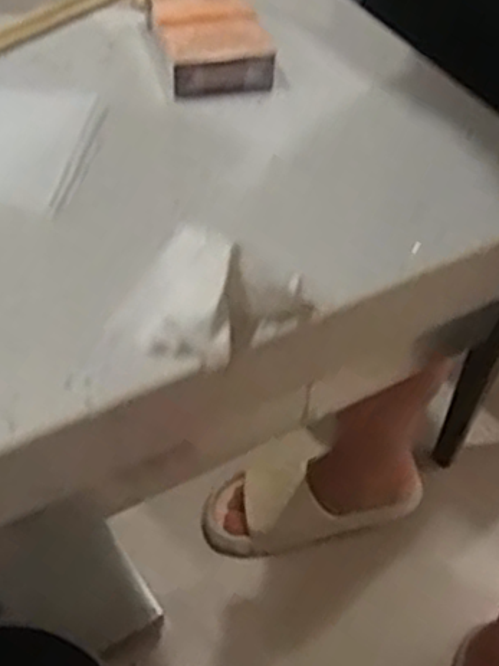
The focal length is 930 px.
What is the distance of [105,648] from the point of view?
1037 mm

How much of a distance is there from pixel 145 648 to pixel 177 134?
741 millimetres

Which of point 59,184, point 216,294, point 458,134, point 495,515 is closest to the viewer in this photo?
point 216,294

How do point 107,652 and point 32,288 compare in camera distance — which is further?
point 107,652

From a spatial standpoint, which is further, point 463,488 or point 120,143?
point 463,488

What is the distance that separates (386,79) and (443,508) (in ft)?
2.73

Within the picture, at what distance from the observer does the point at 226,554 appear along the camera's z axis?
1122 millimetres

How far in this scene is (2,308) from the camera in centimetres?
38.5

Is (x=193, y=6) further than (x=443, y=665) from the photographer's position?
No

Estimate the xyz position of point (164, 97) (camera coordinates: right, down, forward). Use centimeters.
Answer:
(-4.5, -12.7, 49.5)

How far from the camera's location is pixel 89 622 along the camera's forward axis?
1.03 metres

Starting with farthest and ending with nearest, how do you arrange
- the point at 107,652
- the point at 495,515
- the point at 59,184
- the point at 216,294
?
the point at 495,515 > the point at 107,652 > the point at 59,184 > the point at 216,294

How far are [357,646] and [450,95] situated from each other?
0.78m

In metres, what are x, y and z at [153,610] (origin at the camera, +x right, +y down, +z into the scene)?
(-0.109, 0.314, 1.073)

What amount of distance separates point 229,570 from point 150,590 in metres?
0.10

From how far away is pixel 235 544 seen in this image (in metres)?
1.13

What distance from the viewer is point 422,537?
3.943ft

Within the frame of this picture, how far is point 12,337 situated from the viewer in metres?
0.38

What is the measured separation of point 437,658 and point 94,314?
0.86m

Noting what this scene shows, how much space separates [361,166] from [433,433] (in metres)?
0.80

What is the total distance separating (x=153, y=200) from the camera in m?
0.43

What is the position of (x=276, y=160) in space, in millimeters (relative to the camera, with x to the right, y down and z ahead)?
(14, -87, 463)

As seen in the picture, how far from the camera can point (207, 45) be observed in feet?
1.57
